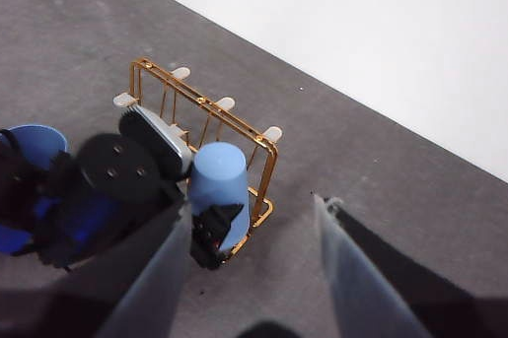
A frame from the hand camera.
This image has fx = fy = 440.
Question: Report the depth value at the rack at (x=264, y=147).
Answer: around 0.507 m

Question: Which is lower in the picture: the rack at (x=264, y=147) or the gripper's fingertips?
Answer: the gripper's fingertips

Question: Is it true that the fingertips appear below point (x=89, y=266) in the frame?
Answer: no

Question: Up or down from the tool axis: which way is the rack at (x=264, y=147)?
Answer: down

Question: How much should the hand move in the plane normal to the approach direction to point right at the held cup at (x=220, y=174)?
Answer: left: 0.033 m / down: 0.093 m

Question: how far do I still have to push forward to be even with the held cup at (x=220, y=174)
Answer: around 0.198 m

